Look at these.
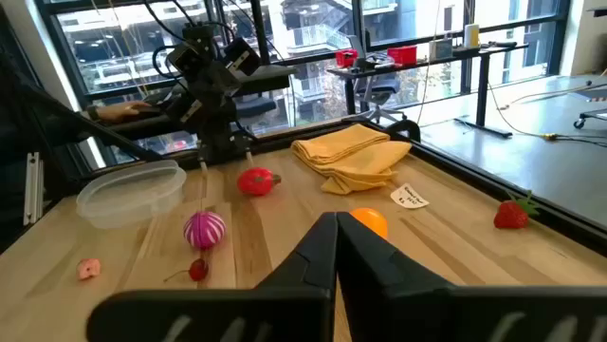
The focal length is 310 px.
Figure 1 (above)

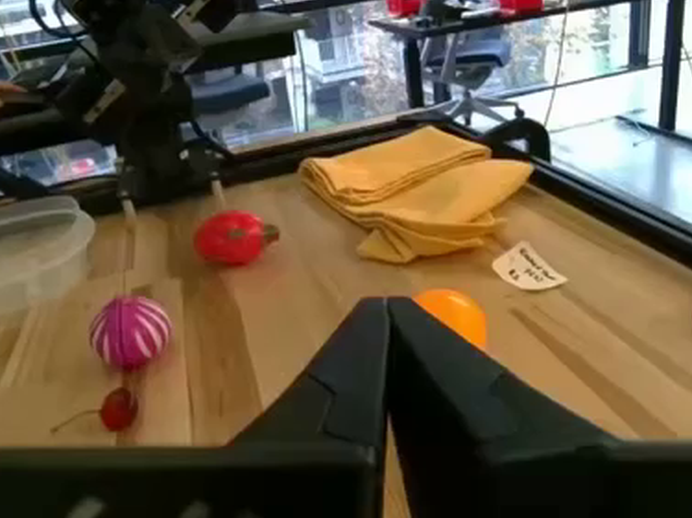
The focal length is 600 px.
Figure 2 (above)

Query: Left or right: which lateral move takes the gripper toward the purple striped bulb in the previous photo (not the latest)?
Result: left
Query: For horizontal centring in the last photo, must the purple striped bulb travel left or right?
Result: right
